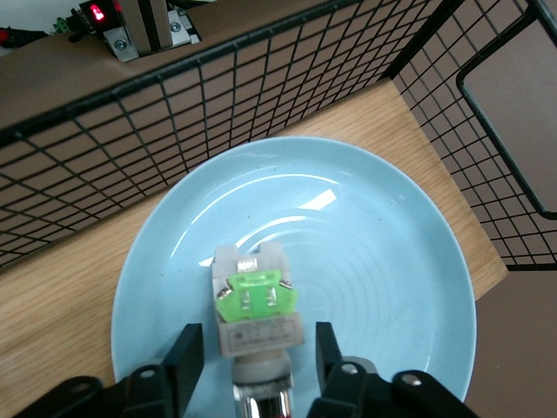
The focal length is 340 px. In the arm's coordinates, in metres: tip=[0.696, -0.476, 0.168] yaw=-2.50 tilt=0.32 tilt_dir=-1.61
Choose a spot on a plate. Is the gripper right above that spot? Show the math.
Plate: at (392, 261)
Going straight down, the gripper lands at: (260, 340)
Gap right in the image ≈ 0.081 m
Gap up in the image ≈ 0.037 m
Image right, in the arm's axes = (cos(yaw), sin(yaw)) = (cos(-2.50), sin(-2.50)) = (-0.801, -0.598)
Image up, in the arm's axes = (-sin(yaw), cos(yaw)) = (0.598, -0.801)
Move = gap right · image right + gap up · image up = 0.081 · (-0.801, -0.598) + 0.037 · (0.598, -0.801) = (-0.043, -0.078) m
Goal = tip + move = (0.696, -0.476) + (-0.043, -0.078) = (0.653, -0.554) m
Distance to move = √((-0.043)² + (-0.078)²) = 0.089 m
Lined up (within 0.02 m)? 0.089 ≥ 0.02, so no
